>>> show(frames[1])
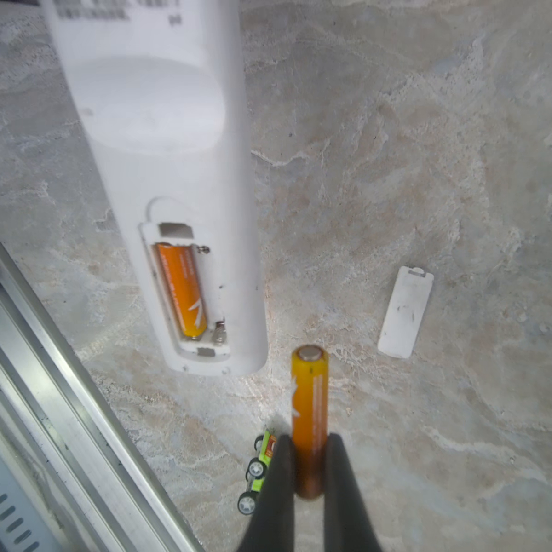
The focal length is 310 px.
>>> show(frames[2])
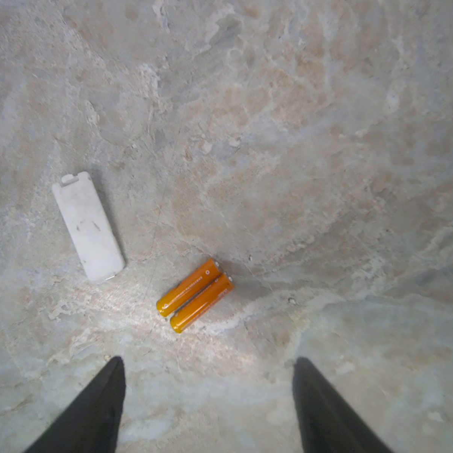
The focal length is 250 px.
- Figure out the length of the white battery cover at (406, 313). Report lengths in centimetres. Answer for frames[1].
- 6.3 centimetres
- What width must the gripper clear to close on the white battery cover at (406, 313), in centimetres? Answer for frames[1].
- 2.6 centimetres
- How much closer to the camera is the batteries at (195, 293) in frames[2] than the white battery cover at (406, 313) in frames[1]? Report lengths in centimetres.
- 7.2 centimetres
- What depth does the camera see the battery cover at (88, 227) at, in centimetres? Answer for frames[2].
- 15.2 centimetres
